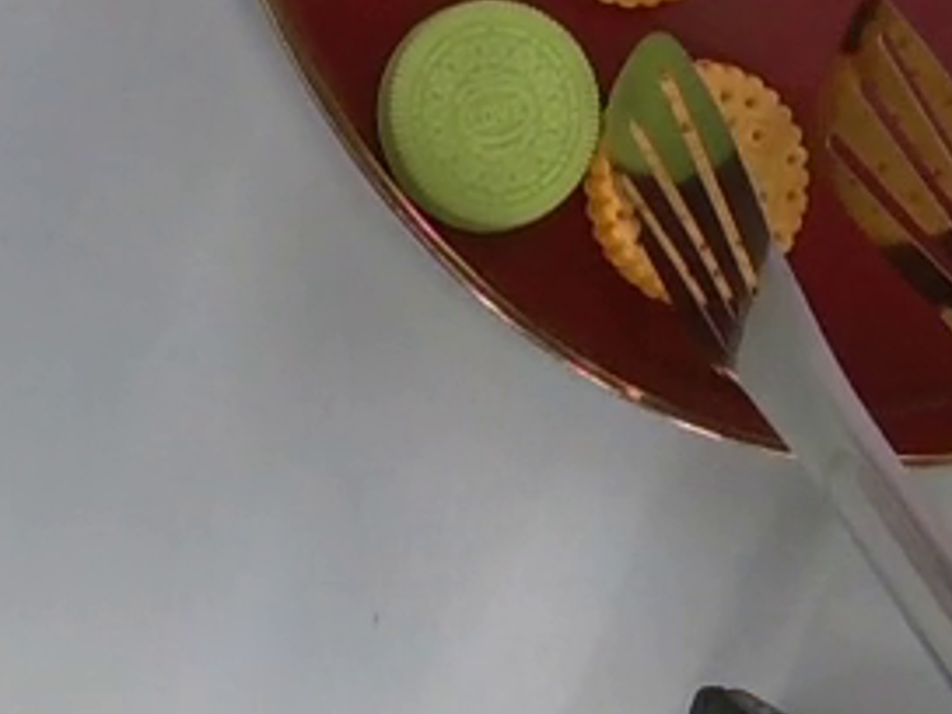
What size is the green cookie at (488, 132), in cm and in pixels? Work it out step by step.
Actual size ≈ 4.4 cm
Edges: (488, 1), (488, 229)
Size in the image = 229 − 1 = 228 px
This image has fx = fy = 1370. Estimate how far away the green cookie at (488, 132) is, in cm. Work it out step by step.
Distance from the camera = focal length × actual size ÷ size in the image = 1370 × 4.4 ÷ 228 = 26.4 cm
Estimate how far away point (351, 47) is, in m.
0.27
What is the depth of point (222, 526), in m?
0.28
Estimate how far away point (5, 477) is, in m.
0.27
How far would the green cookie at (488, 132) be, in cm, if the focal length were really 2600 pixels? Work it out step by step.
Distance from the camera = focal length × actual size ÷ size in the image = 2600 × 4.4 ÷ 228 = 50.2 cm
